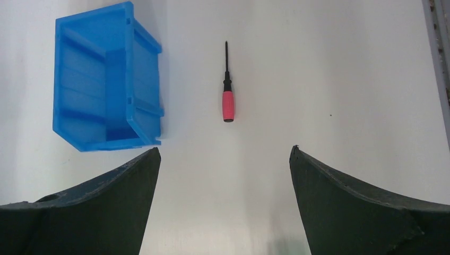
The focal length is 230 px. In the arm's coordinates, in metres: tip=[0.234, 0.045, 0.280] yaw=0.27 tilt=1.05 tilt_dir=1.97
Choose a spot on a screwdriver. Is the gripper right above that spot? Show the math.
Screwdriver: at (227, 95)
Going straight down, the gripper lands at: (259, 157)
Offset right in the picture ≈ -0.054 m
Offset up in the picture ≈ 0.112 m
Picture right, in the arm's axes = (cos(yaw), sin(yaw)) = (cos(0.27), sin(0.27)) = (0.964, 0.267)
Picture up, in the arm's axes = (-sin(yaw), cos(yaw)) = (-0.267, 0.964)
Move = offset right * picture right + offset up * picture up = -0.054 * (0.964, 0.267) + 0.112 * (-0.267, 0.964) = (-0.082, 0.094) m
Goal = tip + move = (0.234, 0.045) + (-0.082, 0.094) = (0.152, 0.139) m
Distance to move = sqrt((-0.082)^2 + 0.094^2) = 0.125 m
Lined up (within 0.02 m)? 0.125 >= 0.02, so no
